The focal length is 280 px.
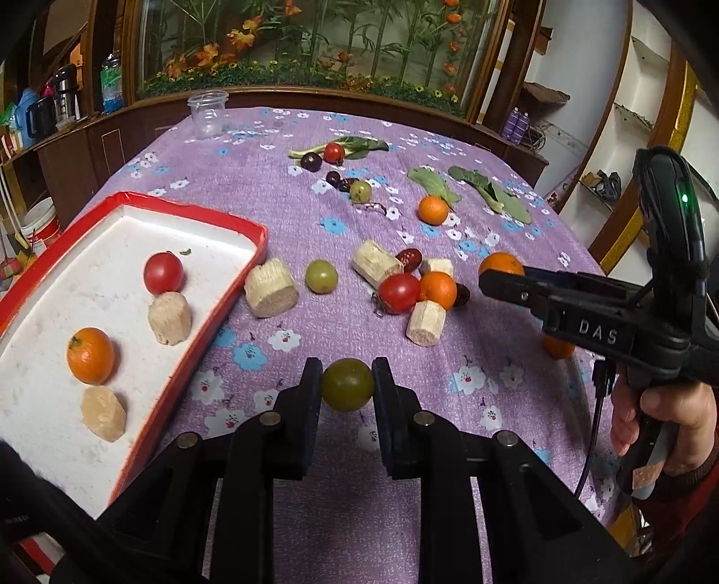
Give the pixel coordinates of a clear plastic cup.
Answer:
[208, 113]

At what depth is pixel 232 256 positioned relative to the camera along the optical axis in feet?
0.709

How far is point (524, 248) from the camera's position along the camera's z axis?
33.1cm

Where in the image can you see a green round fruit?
(347, 384)

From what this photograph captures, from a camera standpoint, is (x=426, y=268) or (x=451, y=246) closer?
(x=426, y=268)

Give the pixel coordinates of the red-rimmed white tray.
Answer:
(211, 306)

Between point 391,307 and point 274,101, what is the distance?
124.5 centimetres

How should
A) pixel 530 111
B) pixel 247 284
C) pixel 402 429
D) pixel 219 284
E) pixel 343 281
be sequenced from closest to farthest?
pixel 402 429
pixel 247 284
pixel 219 284
pixel 343 281
pixel 530 111

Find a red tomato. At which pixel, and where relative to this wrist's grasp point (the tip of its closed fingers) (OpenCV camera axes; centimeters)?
[163,273], offset (-12.3, -4.9, 2.8)

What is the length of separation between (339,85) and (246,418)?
139.8 centimetres

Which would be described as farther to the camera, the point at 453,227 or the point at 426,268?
the point at 453,227

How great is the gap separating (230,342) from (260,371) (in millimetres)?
30

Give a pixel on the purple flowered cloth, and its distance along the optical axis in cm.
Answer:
(279, 189), 29.5 cm

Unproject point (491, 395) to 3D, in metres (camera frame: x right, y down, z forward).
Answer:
(0.107, 0.074, 0.174)

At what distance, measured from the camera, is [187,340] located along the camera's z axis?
0.157m

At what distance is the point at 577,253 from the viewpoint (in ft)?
1.234

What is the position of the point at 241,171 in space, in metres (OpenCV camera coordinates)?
(-0.133, -0.158, 0.314)

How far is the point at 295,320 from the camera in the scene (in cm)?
19.1

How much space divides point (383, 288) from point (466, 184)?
0.361 metres

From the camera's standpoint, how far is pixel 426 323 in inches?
7.17

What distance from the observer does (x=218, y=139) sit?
0.401 m

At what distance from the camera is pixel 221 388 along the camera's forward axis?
147 mm
